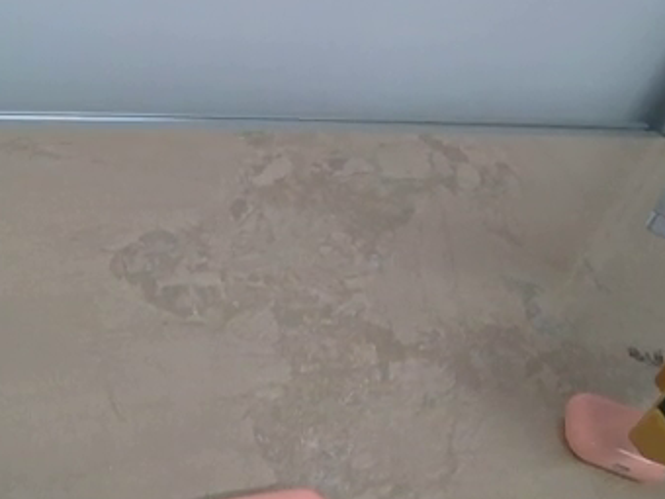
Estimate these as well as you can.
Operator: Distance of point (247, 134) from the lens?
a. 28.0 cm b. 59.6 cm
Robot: b.
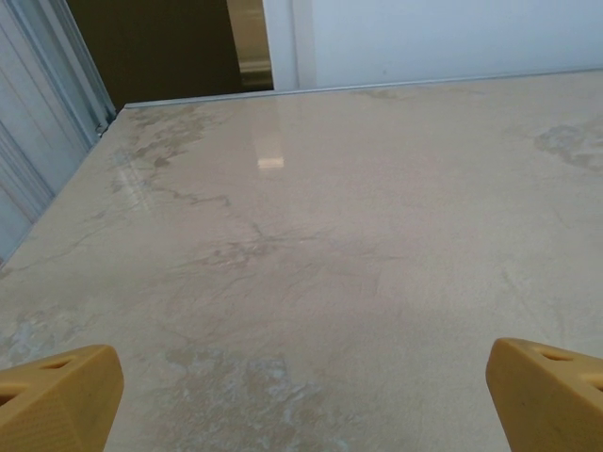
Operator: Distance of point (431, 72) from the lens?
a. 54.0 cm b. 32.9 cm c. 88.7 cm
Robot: a.
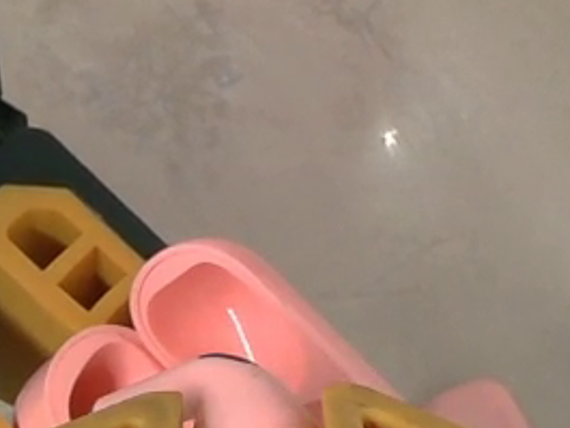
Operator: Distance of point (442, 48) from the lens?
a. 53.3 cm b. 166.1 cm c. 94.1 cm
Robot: a.
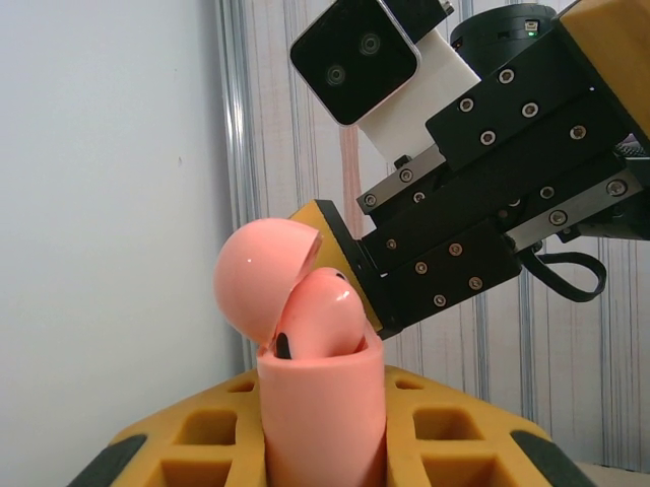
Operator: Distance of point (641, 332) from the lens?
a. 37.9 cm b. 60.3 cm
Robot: b.
